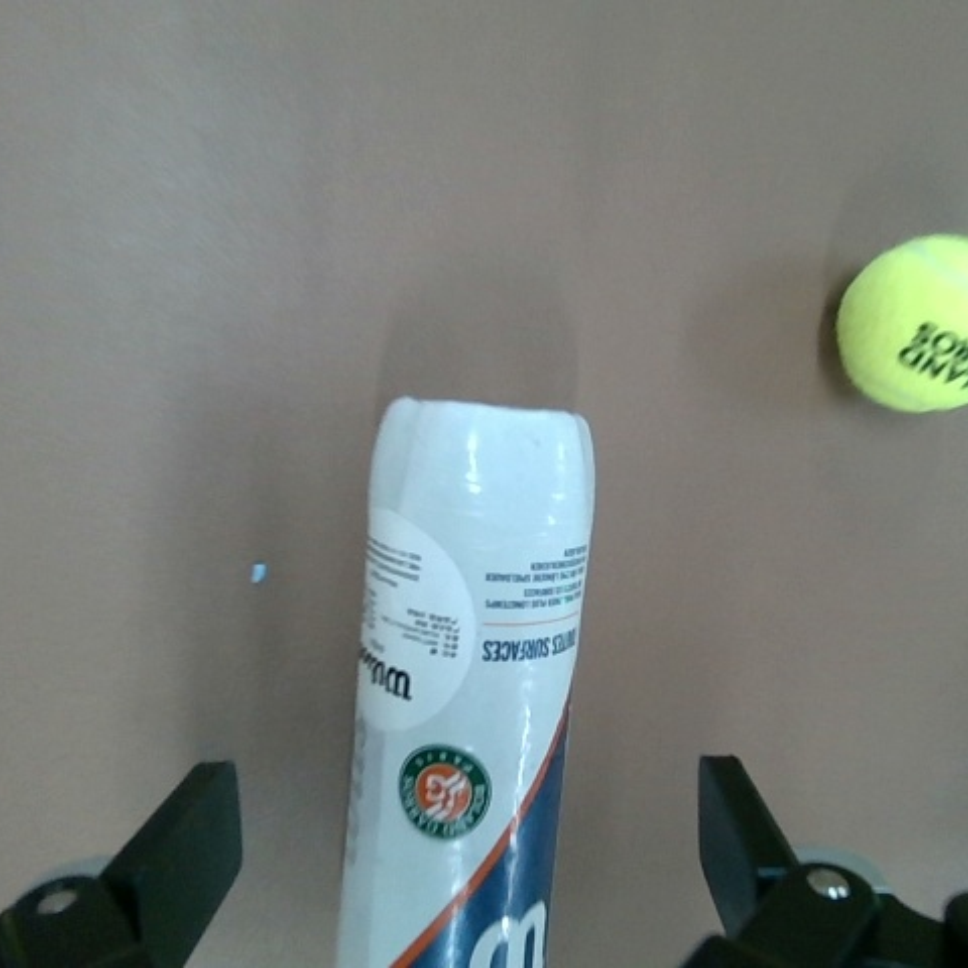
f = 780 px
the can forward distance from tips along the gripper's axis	7cm.
